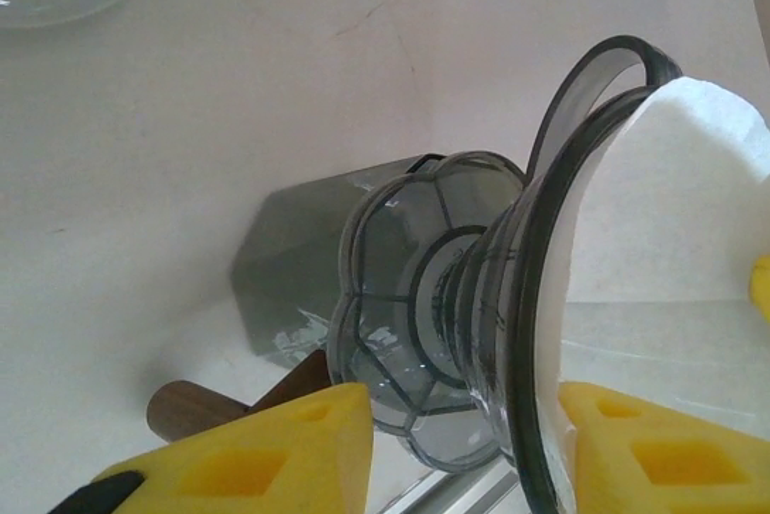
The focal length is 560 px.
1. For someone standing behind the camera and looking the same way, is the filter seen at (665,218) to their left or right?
right
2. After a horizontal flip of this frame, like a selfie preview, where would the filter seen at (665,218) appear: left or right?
left
